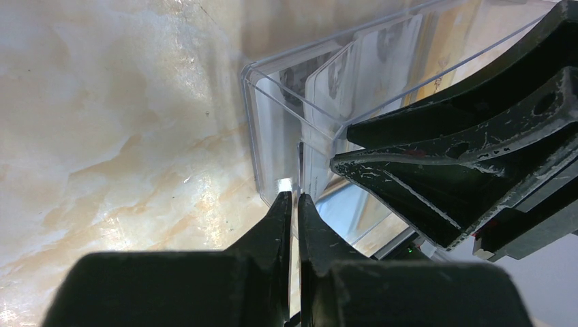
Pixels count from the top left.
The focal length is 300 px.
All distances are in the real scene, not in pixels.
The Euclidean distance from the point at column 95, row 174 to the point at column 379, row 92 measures 6.6 inches.
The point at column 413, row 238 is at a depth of 21.9 inches.
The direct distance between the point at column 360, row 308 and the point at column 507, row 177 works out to 4.5 inches.
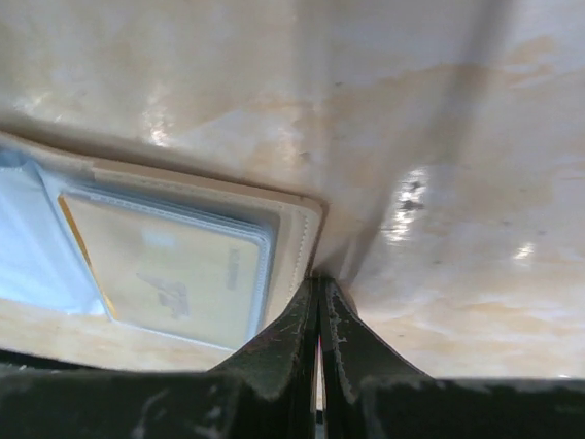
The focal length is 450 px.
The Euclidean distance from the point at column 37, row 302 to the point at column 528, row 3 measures 8.0 inches.
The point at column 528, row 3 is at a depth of 2.6 inches.
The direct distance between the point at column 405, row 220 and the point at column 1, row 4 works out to 3.8 inches.
